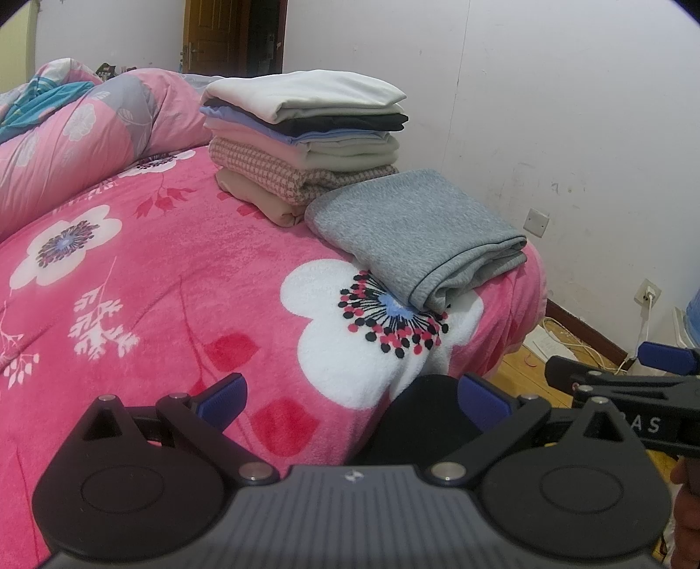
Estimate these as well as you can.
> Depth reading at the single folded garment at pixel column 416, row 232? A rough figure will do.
The camera depth at the single folded garment at pixel column 416, row 232 is 16 inches.
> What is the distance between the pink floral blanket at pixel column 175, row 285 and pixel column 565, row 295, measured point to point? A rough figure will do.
The distance separating the pink floral blanket at pixel column 175, row 285 and pixel column 565, row 295 is roughly 51 inches.
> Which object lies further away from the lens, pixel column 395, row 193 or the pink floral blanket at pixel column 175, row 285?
Seen from the camera, of pixel column 395, row 193 and the pink floral blanket at pixel column 175, row 285 the further one is pixel column 395, row 193.
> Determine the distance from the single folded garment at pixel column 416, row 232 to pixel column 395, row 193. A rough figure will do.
The distance from the single folded garment at pixel column 416, row 232 to pixel column 395, row 193 is 4 inches.
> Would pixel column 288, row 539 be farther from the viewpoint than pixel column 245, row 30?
No
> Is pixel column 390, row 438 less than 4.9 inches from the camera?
No
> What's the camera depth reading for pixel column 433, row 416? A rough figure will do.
Looking through the camera, pixel column 433, row 416 is about 12 inches away.
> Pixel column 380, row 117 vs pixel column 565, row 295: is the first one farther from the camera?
No
